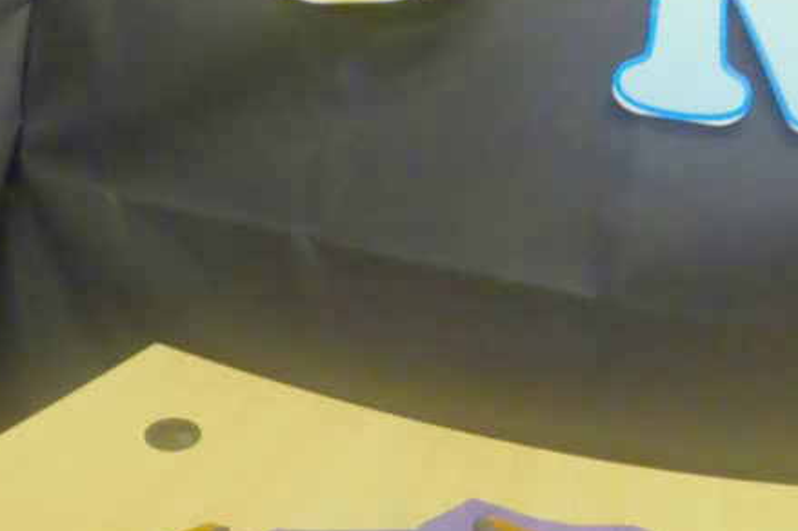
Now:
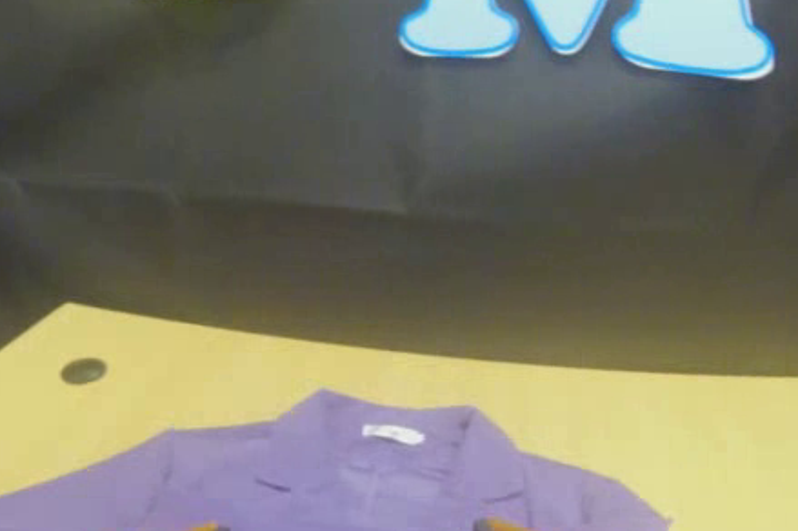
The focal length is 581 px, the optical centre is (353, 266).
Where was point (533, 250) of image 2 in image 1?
[724, 353]
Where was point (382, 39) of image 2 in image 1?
[587, 87]
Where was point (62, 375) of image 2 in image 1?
[147, 436]
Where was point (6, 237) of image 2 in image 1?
[98, 258]
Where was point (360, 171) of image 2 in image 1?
[544, 241]
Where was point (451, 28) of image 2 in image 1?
[674, 84]
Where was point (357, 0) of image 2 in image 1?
[553, 37]
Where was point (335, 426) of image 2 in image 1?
out of view
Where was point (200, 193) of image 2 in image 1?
[340, 242]
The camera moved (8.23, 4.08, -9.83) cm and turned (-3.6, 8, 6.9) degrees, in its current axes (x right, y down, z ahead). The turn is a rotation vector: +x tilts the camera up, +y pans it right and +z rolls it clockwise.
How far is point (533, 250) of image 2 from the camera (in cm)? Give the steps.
Same point in image 1: (724, 353)
Lens distortion: too large to triangulate
Depth by eye ≈ 56.6 cm
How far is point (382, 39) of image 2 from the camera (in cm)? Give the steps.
Same point in image 1: (587, 87)
Lens distortion: too large to triangulate
Depth by eye ≈ 53.9 cm
